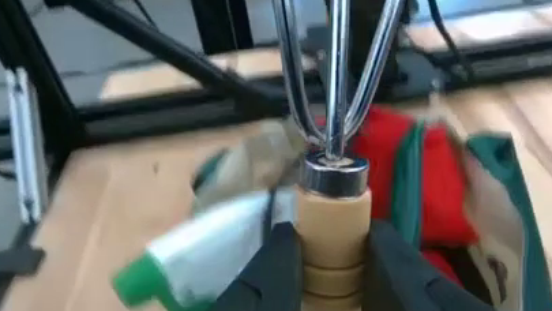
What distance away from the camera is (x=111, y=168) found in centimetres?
47.4

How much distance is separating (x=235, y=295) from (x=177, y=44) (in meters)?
0.411

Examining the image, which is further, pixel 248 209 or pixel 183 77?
pixel 183 77

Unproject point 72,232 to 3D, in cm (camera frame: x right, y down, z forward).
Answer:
(-18.8, 7.1, 40.7)

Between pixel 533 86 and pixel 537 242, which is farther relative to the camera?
pixel 533 86

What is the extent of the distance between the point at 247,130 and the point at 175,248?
343 millimetres

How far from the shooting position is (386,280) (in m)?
0.075

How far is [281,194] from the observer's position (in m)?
0.175

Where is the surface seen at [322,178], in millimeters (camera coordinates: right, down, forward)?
(10, 5, 93)

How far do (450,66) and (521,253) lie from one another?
37.1 centimetres

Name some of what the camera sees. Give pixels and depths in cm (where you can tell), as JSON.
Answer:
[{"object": "wooden-handled metal rake", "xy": [333, 191], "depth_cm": 9.3}, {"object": "metal tines", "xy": [337, 27]}]

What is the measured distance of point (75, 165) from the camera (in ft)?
1.598

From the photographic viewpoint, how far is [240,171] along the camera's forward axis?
0.223m

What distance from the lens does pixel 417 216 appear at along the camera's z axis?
0.166 m

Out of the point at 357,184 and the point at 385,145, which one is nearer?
the point at 357,184

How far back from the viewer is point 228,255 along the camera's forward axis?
0.529 feet

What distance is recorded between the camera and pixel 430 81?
47.3 cm

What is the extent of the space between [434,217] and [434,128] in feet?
0.145
